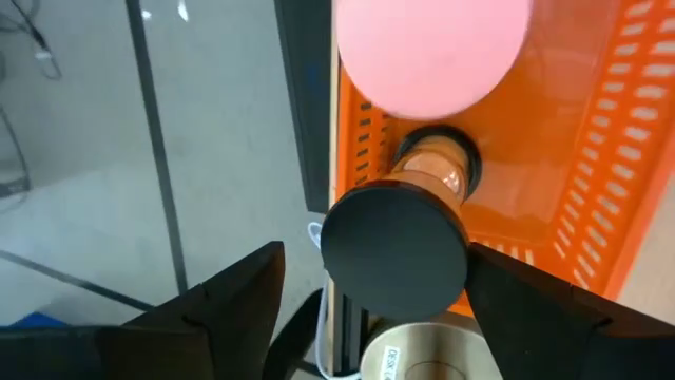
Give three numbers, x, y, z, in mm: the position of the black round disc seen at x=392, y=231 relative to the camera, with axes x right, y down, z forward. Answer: (14, 10, 88)
